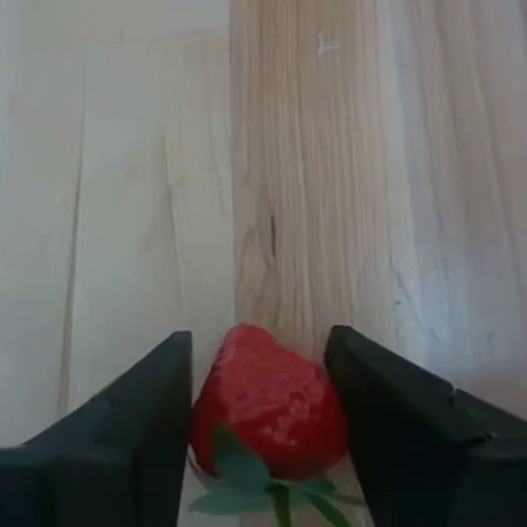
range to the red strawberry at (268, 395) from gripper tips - 2 cm
